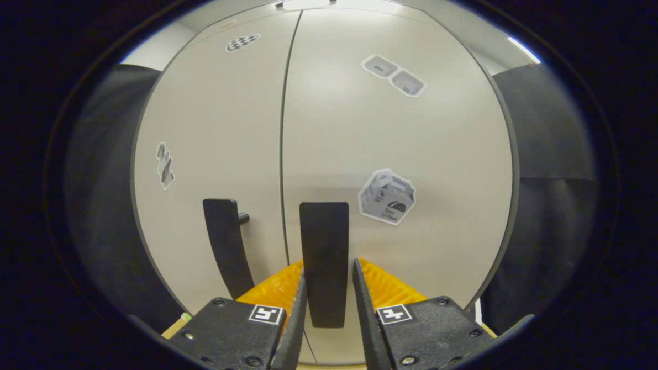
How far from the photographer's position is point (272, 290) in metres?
0.09

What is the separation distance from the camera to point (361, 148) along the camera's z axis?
0.14 meters

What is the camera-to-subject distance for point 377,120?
13.3 cm

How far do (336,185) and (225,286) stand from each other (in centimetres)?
18.0

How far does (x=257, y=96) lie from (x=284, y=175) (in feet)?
0.29

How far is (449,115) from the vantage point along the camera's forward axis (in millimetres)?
130

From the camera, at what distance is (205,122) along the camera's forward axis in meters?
0.14

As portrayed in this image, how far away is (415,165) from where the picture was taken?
0.13 metres

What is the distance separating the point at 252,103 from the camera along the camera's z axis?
0.440 ft

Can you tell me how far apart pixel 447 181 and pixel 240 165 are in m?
0.18

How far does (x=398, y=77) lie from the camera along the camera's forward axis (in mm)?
130

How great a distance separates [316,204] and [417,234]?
9.8 cm

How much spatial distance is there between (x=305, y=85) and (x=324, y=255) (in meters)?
0.16

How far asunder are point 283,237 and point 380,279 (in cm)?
8.6

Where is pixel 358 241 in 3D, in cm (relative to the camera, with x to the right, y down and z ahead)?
(2.5, 5.3, 13.9)

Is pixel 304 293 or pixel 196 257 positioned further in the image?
pixel 196 257

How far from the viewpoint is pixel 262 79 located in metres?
0.13

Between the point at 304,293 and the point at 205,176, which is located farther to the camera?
the point at 205,176

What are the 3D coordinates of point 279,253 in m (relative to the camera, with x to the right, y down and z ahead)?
(-0.044, 0.068, 0.140)

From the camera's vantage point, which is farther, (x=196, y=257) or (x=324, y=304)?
(x=196, y=257)

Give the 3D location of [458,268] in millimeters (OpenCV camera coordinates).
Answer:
(147, 104, 137)
